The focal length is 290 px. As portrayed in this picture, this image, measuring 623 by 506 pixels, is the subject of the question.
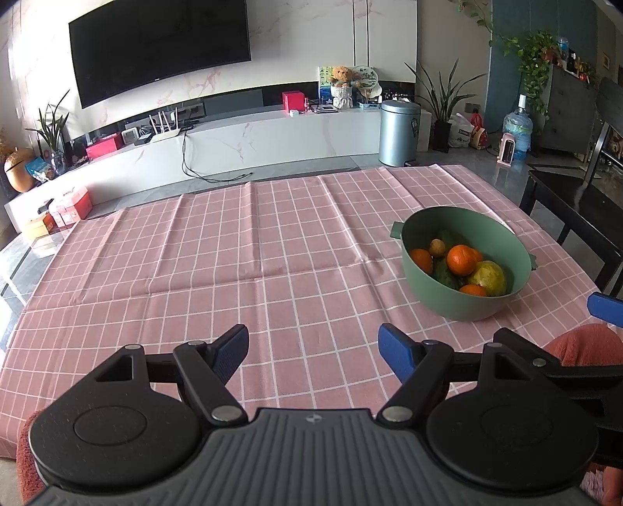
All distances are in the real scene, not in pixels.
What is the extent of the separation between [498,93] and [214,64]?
2351 mm

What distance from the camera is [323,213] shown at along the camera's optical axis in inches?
22.33

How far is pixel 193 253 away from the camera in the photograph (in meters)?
0.490

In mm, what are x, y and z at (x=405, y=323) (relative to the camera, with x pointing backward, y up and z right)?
(-359, -82, 121)

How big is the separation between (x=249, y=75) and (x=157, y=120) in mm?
682

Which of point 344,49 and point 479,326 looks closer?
point 479,326

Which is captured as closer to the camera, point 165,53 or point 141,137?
point 165,53

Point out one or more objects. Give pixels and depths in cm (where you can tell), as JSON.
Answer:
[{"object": "yellow-green pear-like fruit", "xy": [488, 277], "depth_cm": 33.4}, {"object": "red sleeve", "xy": [580, 345]}, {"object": "pink checked tablecloth", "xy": [273, 264], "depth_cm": 45.5}, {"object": "green bowl", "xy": [463, 303], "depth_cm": 29.9}]

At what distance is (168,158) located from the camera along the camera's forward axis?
62.08 inches

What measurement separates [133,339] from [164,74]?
173.6 centimetres

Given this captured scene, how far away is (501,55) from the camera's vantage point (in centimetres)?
165.3

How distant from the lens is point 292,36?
145.7 cm

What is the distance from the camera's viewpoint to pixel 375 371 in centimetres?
31.1

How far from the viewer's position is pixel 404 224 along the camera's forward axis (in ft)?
1.271

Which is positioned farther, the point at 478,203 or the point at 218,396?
the point at 478,203

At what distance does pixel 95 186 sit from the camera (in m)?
1.531

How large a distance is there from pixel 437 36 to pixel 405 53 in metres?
0.340

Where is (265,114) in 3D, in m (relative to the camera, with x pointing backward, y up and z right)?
(-1.705, 0.944, -0.309)
